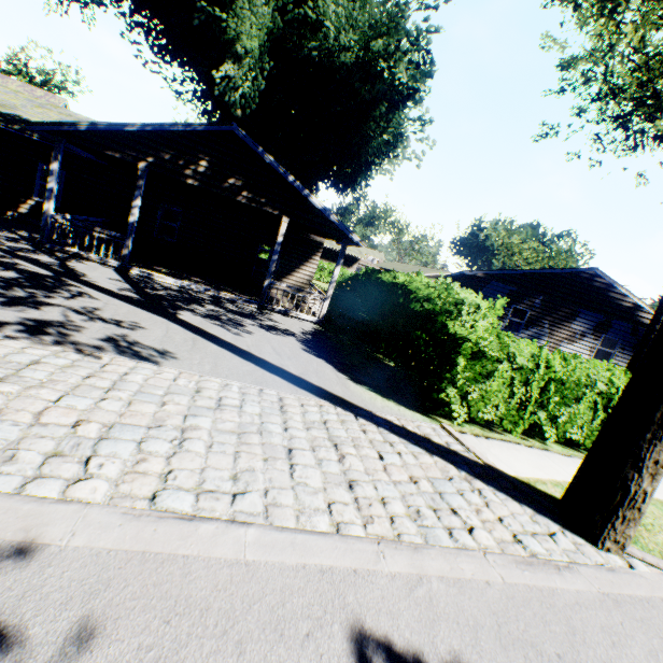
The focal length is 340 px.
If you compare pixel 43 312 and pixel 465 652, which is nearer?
pixel 465 652

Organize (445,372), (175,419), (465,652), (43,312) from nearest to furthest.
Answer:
1. (465,652)
2. (175,419)
3. (43,312)
4. (445,372)

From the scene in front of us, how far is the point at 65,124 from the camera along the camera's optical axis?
10.3m

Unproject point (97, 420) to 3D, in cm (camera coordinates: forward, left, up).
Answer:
(390, 265, -101)

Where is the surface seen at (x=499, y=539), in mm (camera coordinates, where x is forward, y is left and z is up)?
(4245, -2060, -2551)

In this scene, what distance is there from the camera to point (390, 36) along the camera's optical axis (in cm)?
1642

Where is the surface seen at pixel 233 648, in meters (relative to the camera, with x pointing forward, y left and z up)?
(2.27, 0.64, -2.07)

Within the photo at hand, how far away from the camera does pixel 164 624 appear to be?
2.27 m

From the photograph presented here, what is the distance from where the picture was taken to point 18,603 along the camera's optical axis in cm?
213

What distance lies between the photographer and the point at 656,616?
3873 millimetres

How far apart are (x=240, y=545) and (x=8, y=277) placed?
8.60m

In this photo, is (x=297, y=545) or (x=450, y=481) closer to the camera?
(x=297, y=545)

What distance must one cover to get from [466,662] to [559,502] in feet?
12.4

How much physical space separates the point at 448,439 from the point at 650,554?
3.10m

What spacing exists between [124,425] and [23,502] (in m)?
1.25

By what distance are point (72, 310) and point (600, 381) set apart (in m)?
11.9

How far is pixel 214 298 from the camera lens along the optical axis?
12.6 metres

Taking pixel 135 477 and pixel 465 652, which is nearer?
pixel 465 652

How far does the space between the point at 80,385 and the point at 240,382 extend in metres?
2.43

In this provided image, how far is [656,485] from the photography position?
184 inches

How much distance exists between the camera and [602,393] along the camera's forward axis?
8404mm

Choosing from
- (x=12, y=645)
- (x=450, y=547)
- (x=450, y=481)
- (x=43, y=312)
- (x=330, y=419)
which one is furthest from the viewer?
(x=43, y=312)

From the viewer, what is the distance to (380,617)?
110 inches
